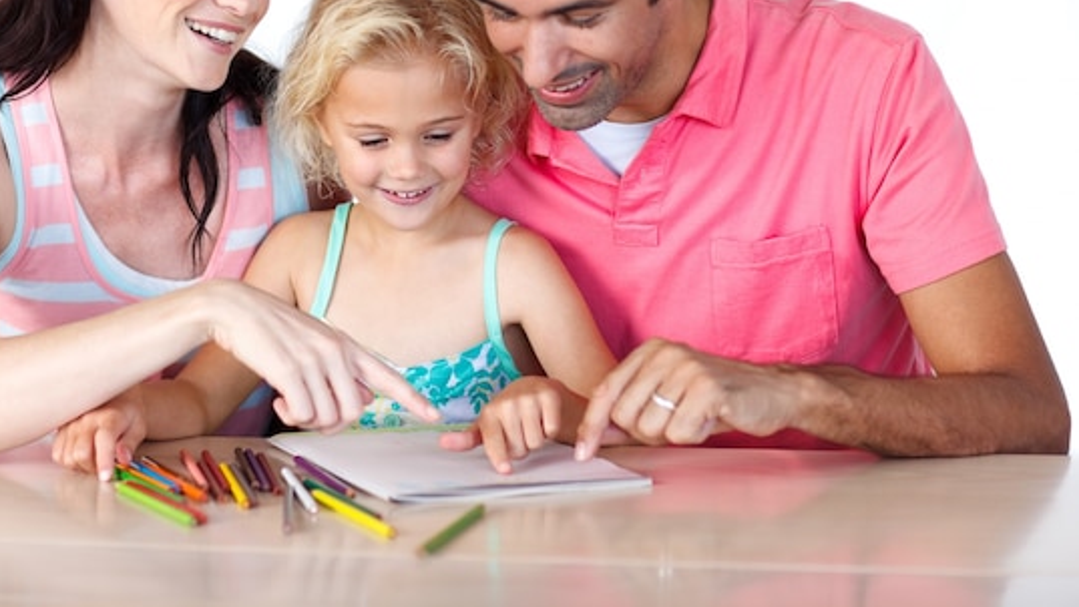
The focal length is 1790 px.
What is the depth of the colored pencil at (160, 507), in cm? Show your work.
Opposite edges: (114, 484), (203, 523)
Actual span across the line of sight ≈ 9.4 cm
Span in pixels = √((203 − 114)² + (523 − 484)²) = 97 px
Distance = focal length × actual span ÷ span in pixels = 1790 × 9.4 ÷ 97 = 173.5 cm
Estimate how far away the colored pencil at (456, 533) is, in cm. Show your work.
Opposite edges: (420, 554), (485, 507)
Actual span across the line of sight ≈ 7.3 cm
Span in pixels = √((485 − 420)² + (554 − 507)²) = 80 px
Distance = focal length × actual span ÷ span in pixels = 1790 × 7.3 ÷ 80 = 163.3 cm
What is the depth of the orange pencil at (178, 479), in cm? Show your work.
Opposite edges: (142, 456), (207, 502)
Actual span across the line of sight ≈ 8.0 cm
Span in pixels = √((207 − 142)² + (502 − 456)²) = 80 px
Distance = focal length × actual span ÷ span in pixels = 1790 × 8.0 ÷ 80 = 179.0 cm
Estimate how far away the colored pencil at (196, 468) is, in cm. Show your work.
Opposite edges: (183, 449), (207, 492)
Actual span across the line of sight ≈ 5.0 cm
Span in pixels = √((207 − 183)² + (492 − 449)²) = 49 px
Distance = focal length × actual span ÷ span in pixels = 1790 × 5.0 ÷ 49 = 182.7 cm
